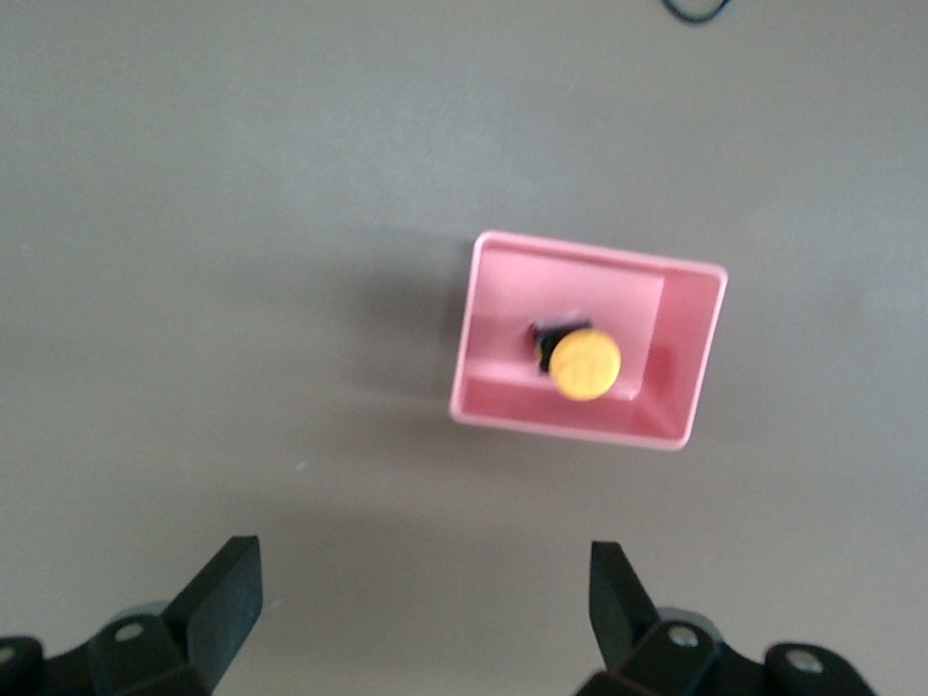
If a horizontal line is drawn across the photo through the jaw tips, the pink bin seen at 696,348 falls above it.
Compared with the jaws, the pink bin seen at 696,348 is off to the right.
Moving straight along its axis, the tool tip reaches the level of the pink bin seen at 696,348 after 0.176 metres.
